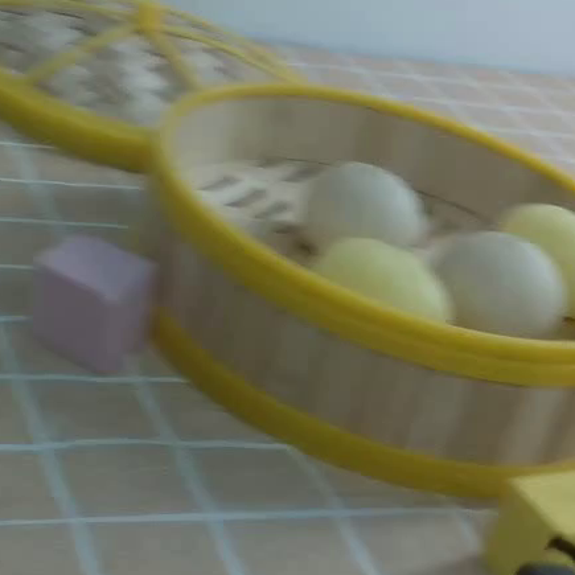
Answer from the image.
open gripper how much for the purple block seen at x=91, y=309 (inches)? 1.8 inches.
Give the depth of the yellow block seen at x=555, y=505 relative to the camera. In inches, please. 15.3 inches.
